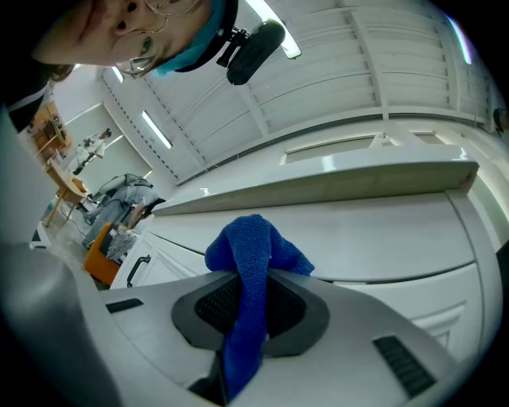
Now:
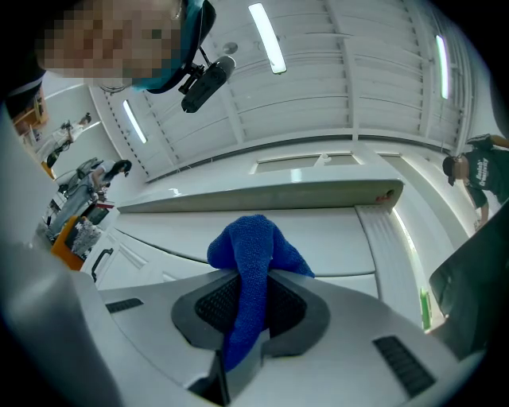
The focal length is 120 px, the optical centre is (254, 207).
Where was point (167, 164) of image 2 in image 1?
[195, 166]
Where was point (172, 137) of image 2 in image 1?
[196, 139]
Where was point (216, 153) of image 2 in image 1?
[242, 149]
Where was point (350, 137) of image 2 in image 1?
[380, 116]
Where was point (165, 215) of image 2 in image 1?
[212, 210]
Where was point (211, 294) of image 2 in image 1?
on the gripper
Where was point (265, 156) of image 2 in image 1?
[293, 145]
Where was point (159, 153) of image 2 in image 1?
[186, 156]
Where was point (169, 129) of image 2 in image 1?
[191, 132]
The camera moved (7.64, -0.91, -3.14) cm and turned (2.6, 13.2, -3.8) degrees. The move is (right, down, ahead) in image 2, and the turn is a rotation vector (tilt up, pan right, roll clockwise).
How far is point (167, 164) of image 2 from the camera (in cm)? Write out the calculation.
Same point in image 1: (195, 166)
Lens distortion: too large to triangulate
Estimated depth ~ 288.4 cm
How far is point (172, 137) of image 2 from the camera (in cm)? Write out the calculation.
Same point in image 1: (196, 139)
Lens distortion: too large to triangulate
Estimated depth ~ 233.1 cm
